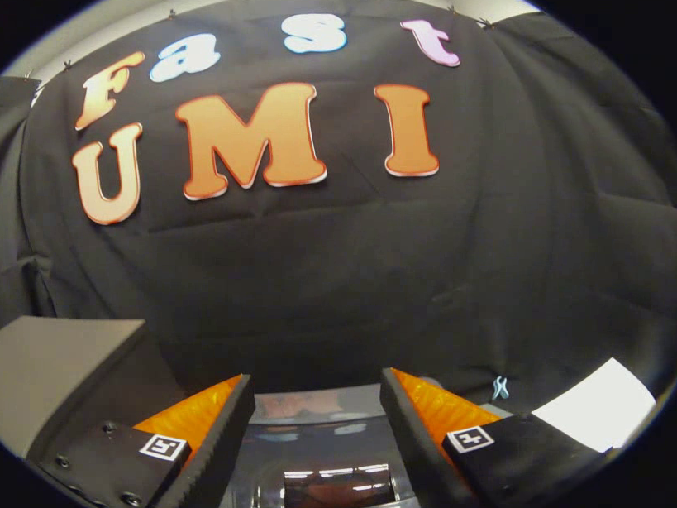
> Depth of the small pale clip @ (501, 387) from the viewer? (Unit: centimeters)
Roughly 93.0 cm.
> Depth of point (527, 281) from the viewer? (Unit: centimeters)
Roughly 81.2 cm.
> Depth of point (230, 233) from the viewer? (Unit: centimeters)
Roughly 63.1 cm.
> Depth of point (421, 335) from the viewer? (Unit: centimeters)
Roughly 81.7 cm.
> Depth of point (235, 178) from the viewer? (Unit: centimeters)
Roughly 59.5 cm.
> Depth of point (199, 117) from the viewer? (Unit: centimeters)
Roughly 54.3 cm.
